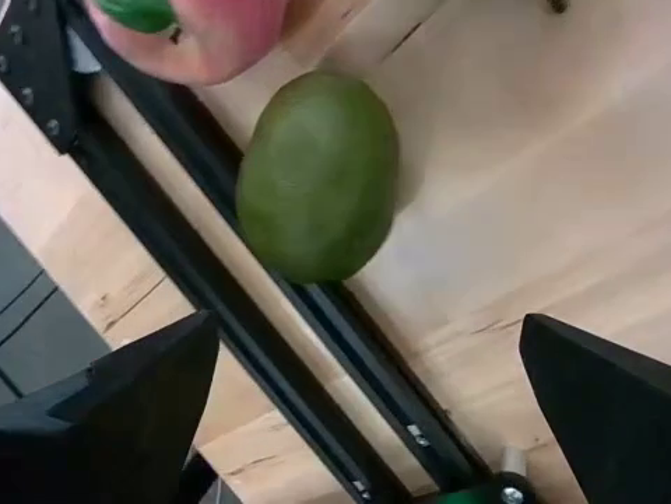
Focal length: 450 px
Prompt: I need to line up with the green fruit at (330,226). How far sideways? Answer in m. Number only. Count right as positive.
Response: -0.013

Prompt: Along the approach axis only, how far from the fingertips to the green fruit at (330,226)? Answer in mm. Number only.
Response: 71

